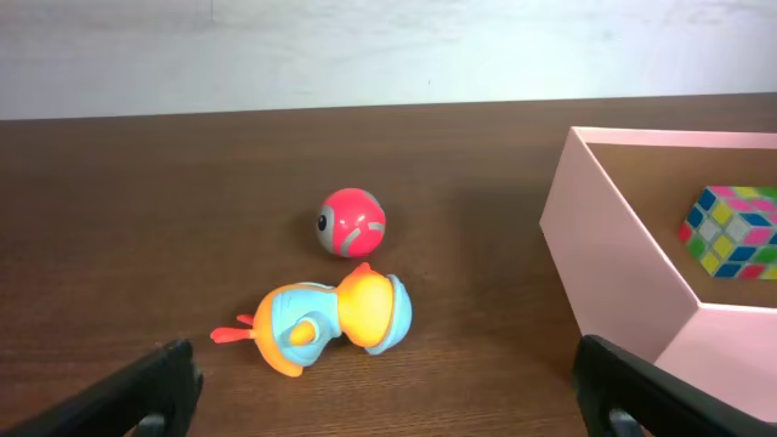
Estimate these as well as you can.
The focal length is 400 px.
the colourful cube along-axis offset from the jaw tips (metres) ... 0.20
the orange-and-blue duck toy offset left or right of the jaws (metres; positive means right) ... -0.05
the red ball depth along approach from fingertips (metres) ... 0.21
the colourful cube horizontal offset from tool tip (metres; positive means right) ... 0.27
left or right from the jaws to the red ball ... left
